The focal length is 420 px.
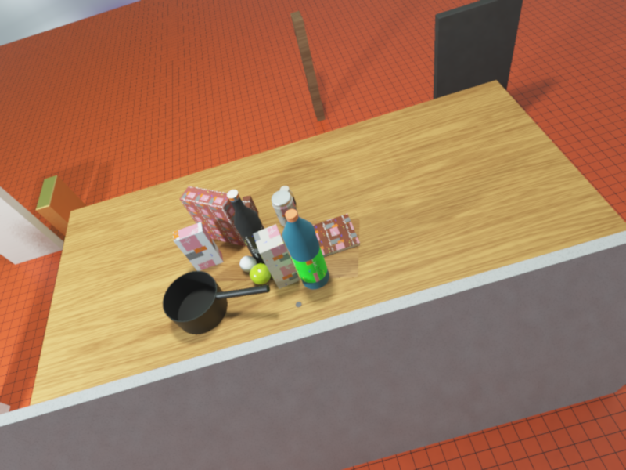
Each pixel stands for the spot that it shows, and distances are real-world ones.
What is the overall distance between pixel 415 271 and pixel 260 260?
0.49 m

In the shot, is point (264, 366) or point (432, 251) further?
point (432, 251)

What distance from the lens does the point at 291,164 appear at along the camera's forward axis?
5.369 ft

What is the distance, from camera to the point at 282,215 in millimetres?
1394

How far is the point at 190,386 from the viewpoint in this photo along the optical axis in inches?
28.27

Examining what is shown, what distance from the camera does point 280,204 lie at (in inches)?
53.42

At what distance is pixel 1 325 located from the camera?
231.5cm

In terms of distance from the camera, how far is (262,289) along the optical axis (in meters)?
1.17

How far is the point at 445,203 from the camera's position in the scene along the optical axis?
54.06 inches

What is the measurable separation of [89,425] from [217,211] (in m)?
0.70

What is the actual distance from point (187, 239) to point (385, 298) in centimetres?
62.0

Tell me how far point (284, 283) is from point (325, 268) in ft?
0.47

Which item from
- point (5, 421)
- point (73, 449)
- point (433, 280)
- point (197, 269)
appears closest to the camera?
point (5, 421)

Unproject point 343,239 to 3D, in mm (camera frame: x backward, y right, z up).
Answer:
(-1353, 99, -14)

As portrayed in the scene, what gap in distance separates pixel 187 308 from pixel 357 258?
55.7 cm

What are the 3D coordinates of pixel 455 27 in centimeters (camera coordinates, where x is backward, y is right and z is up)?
(-184.4, 62.1, 90.8)

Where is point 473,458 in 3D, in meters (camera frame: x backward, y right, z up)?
(-1.499, 0.569, -0.794)

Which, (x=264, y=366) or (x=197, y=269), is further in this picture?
(x=197, y=269)

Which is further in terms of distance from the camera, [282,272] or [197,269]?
[197,269]

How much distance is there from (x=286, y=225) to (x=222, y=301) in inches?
13.97

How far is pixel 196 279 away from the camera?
4.355ft

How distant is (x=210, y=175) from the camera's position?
169.3 centimetres

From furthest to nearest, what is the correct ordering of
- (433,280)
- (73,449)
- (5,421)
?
(433,280)
(73,449)
(5,421)
